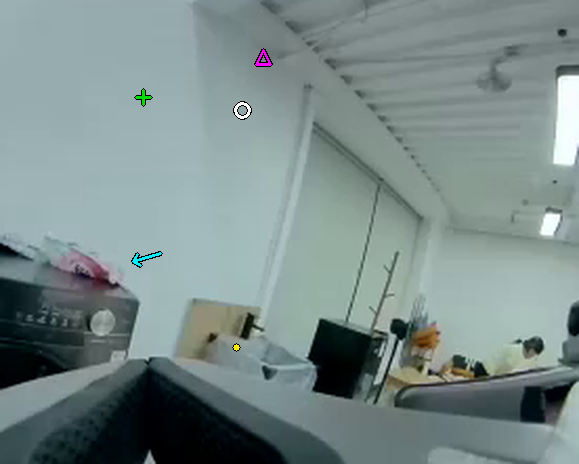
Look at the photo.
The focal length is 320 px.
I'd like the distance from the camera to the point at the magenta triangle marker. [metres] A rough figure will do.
about 2.0 metres

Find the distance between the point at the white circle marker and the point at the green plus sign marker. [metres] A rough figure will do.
about 0.7 metres

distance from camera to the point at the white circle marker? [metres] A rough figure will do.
about 1.9 metres

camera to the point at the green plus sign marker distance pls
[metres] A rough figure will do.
about 1.4 metres

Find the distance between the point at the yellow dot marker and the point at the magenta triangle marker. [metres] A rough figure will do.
about 1.9 metres

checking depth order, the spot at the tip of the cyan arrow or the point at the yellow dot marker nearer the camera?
the spot at the tip of the cyan arrow

